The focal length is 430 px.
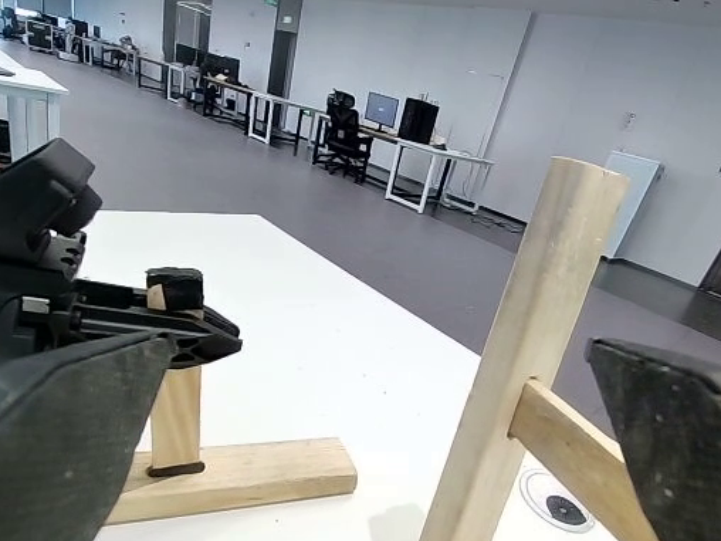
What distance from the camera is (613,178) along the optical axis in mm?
172

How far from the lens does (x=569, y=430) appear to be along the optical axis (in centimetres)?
15.6

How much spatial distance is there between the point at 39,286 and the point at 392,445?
0.808 feet

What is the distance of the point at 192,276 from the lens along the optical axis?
235 millimetres

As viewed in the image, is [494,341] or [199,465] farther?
[199,465]

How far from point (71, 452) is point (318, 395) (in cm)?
31.3

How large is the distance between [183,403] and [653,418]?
23.1 centimetres

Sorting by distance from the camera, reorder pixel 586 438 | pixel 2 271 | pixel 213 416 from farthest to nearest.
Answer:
1. pixel 213 416
2. pixel 2 271
3. pixel 586 438

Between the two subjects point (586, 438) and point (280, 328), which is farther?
point (280, 328)

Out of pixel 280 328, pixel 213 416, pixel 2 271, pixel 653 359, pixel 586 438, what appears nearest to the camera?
pixel 653 359

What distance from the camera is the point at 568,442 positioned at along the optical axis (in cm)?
15.5

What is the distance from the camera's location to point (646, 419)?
0.227 ft

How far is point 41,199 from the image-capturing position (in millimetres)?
199

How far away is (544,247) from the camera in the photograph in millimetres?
169

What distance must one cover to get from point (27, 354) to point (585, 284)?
0.815ft

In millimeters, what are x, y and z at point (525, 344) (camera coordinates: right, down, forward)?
(68, 30, 170)

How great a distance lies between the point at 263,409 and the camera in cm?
33.1

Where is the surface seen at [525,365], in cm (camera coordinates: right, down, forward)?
(6.9, 4.0, 17.3)

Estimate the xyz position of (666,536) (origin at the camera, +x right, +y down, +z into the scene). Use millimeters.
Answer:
(48, 42, 61)

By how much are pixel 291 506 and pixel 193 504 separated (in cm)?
5.6

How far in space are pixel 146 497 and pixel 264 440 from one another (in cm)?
8.5

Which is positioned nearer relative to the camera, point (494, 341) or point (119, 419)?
point (119, 419)

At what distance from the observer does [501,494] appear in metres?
0.187
